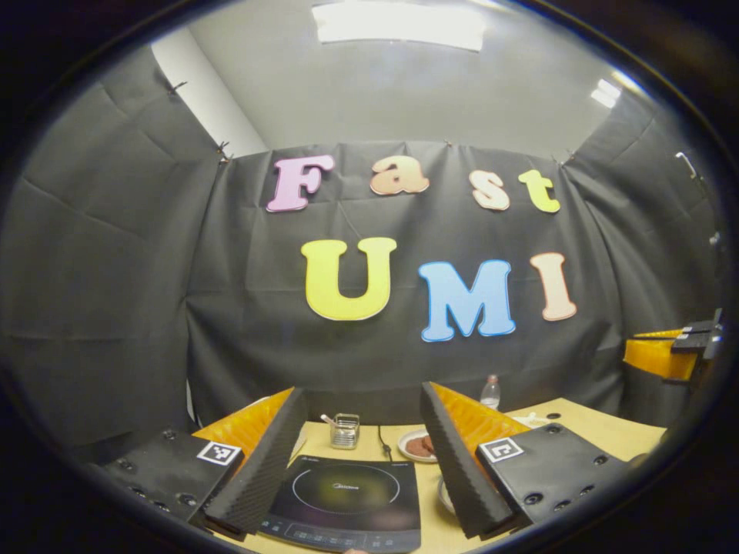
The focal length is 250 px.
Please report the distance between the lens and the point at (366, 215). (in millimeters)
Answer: 999 millimeters.
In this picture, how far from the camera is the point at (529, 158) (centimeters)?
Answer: Roughly 110.4 centimeters.
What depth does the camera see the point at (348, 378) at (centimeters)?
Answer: Estimated at 82.0 centimeters.
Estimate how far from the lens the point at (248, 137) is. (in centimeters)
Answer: Its depth is about 201.2 centimeters.
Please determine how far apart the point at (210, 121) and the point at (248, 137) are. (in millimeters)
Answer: My estimate is 662 millimeters.
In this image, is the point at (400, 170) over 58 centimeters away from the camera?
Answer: yes
